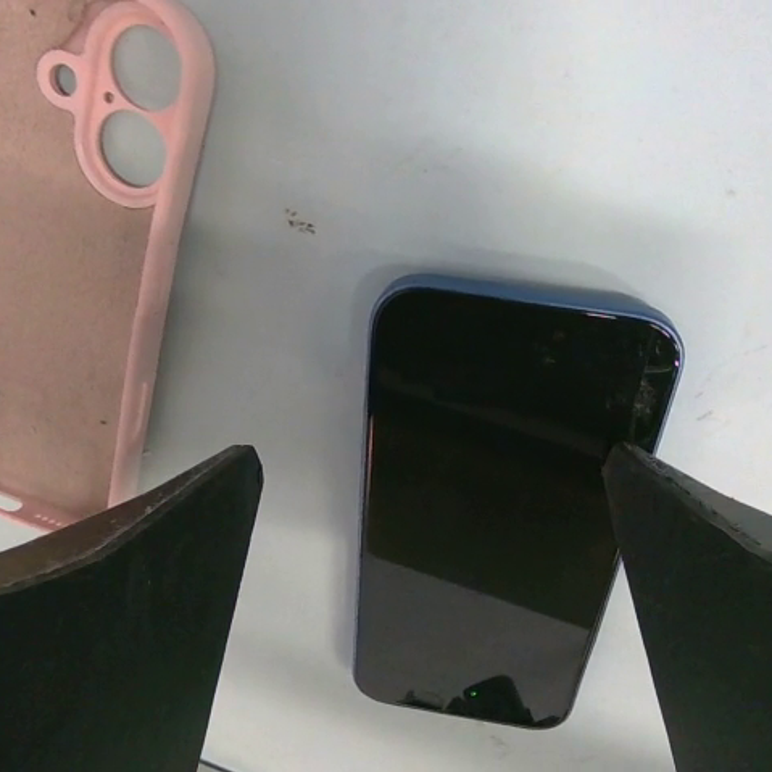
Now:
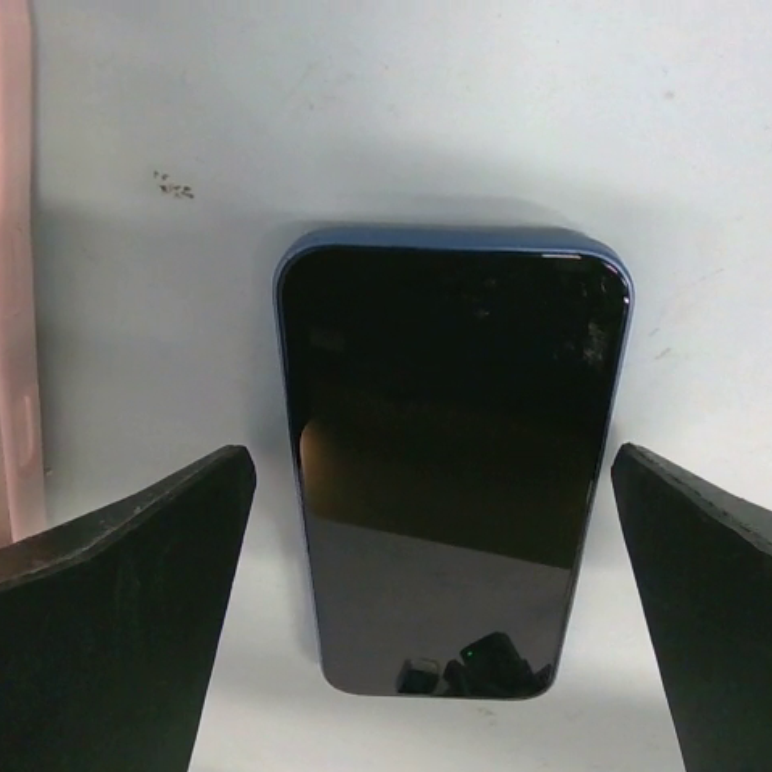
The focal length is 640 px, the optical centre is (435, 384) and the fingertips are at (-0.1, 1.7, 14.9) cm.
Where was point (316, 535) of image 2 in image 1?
[367, 563]
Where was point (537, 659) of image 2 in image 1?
[543, 707]
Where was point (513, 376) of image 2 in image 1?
[567, 420]
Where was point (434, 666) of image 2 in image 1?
[437, 700]
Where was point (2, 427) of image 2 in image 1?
[122, 406]
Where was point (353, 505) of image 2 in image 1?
[403, 544]
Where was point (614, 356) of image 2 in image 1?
[661, 412]
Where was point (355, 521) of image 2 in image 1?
[401, 561]
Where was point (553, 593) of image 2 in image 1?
[570, 649]
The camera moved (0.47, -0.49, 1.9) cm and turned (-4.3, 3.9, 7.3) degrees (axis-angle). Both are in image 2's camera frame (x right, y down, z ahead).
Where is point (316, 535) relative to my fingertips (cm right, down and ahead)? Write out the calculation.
Match in image 1: (367, 563)
Lens distortion: small
Without the rotation = (367, 563) rotated by (4.3, -3.9, -7.3) degrees = (344, 523)
Disparity in x = 344 - 316 = 28 px
Pixels from centre = 344 - 435 = -91 px
Depth = (focal length × move right - pixels from centre × move ahead) / disparity = (640 × 0.47 - (-91) × 1.9) / 28 = (300.8 - (-172.9)) / 28 = 473.7 / 28 = 16.9 cm
Right of the camera = (x - centre x) × depth / focal length = (316 - 435) × 16.9 / 640 = -3.1 cm
Down from the camera = (y - centre y) × depth / focal length = (535 - 384) × 16.9 / 640 = 4.0 cm
From the fingertips = (right, down, depth) - fingertips = (-3.1, 4.0, 16.9) - (-0.1, 1.7, 14.9) = (-3.0, 2.3, 2.0) cm
Between the fingers? no
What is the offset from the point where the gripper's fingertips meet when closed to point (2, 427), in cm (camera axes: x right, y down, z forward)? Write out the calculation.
Match in image 1: (122, 406)
Lens distortion: small
Without the rotation = (122, 406) rotated by (4.3, -3.9, -7.3) degrees = (69, 402)
Disparity in x = 69 - 2 = 67 px
Pixels from centre = 69 - 435 = -366 px
Depth = (focal length × move right - pixels from centre × move ahead) / disparity = (640 × 0.47 - (-366) × 1.9) / 67 = (300.8 - (-695.4)) / 67 = 996.2 / 67 = 14.9 cm
Right of the camera ≈ -10.2 cm
Down from the camera ≈ 1.1 cm
From the fingertips = (right, down, depth) - fingertips = (-10.2, 1.1, 14.9) - (-0.1, 1.7, 14.9) = (-10.1, -0.6, 0.0) cm
Between the fingers? no
